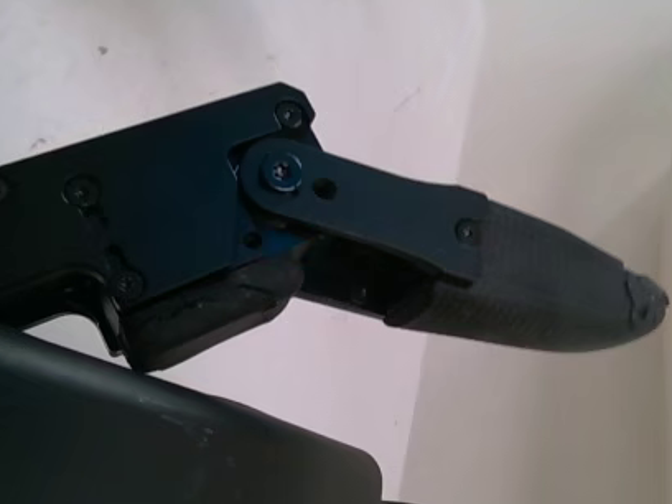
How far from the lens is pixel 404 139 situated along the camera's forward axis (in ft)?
1.918

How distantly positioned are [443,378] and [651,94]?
0.416 m

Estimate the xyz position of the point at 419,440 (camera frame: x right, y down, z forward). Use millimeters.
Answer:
(80, 182, 616)

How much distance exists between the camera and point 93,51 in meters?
0.241

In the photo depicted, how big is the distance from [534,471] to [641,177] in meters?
0.350

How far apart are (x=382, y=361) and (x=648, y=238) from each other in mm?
342

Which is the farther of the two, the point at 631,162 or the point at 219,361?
the point at 631,162

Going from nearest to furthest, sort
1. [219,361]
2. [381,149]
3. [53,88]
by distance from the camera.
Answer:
[53,88], [219,361], [381,149]

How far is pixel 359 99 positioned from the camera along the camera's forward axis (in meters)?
0.487

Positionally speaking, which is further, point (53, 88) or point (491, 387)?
point (491, 387)

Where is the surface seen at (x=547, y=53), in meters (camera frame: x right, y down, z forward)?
(0.263, -0.246, 0.826)

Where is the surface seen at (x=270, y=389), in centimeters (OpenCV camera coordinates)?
(-3.7, 7.9, 36.7)

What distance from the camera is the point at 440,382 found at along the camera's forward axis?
63.2 centimetres

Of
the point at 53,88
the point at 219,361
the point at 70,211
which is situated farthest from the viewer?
the point at 219,361

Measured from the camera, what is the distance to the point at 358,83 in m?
0.482

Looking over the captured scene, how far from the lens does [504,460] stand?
23.17 inches

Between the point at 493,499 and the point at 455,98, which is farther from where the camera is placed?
the point at 455,98

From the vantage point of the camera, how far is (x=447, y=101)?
28.58 inches

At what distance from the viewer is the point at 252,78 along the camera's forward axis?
1.136 feet

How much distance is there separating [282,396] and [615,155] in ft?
1.751

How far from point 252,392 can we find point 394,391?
0.804 ft

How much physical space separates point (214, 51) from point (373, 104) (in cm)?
21.6

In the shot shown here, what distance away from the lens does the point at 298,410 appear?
0.399 metres
